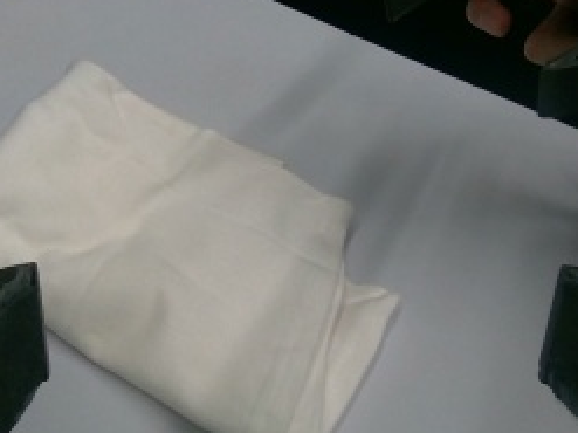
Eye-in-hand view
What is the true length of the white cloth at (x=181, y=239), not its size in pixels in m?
About 0.210 metres

